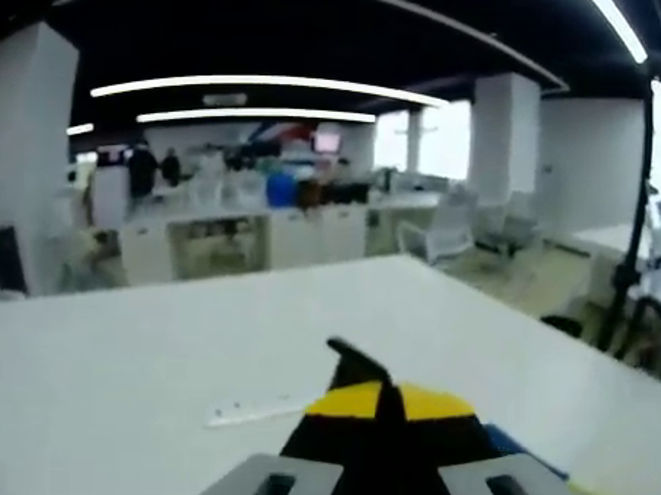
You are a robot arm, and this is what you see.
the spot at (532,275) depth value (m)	2.94
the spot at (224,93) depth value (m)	5.35
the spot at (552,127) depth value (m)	3.61
